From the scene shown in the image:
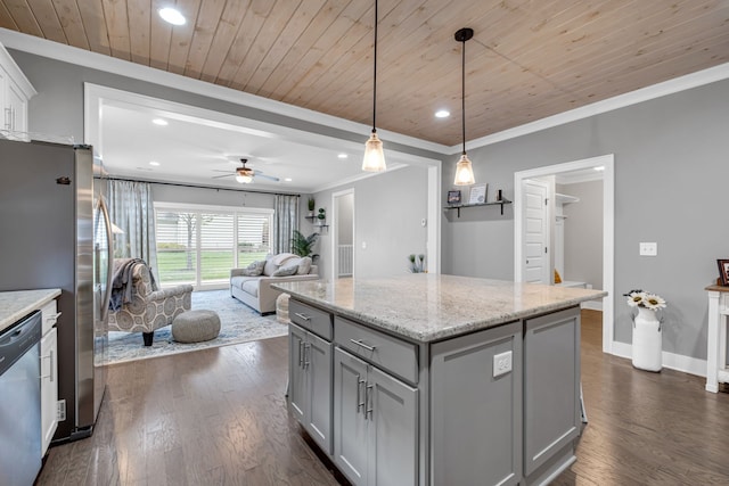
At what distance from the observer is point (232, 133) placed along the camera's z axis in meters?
4.36

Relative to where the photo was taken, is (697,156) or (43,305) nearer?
(43,305)

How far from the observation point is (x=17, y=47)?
2.32m

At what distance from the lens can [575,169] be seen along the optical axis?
3.70 meters

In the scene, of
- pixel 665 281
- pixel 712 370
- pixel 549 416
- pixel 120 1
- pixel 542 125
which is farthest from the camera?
pixel 542 125

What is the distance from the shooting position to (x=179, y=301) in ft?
13.7

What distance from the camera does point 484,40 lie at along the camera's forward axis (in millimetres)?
2387

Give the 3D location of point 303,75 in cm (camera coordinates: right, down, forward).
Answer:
(-54, -148, 292)

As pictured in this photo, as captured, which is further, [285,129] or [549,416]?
[285,129]

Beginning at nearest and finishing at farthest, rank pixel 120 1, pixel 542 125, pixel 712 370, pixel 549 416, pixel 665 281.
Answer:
pixel 549 416
pixel 120 1
pixel 712 370
pixel 665 281
pixel 542 125

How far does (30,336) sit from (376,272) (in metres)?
5.49

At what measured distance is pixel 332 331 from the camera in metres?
1.69

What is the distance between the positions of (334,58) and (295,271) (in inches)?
144

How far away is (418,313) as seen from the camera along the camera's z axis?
139 cm

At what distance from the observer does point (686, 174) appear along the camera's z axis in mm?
2967

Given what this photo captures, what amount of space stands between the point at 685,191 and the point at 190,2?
4.18 m

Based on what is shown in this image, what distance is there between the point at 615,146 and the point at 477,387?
3.33 metres

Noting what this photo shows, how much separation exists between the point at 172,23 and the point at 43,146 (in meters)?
1.12

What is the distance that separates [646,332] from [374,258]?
4439 millimetres

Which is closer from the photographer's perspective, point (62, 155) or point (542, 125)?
point (62, 155)

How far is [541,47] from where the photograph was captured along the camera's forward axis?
8.10ft

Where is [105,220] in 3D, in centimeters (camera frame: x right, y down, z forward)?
(-177, -16, 226)

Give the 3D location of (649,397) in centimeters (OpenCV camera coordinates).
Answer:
(218, 118, 253)
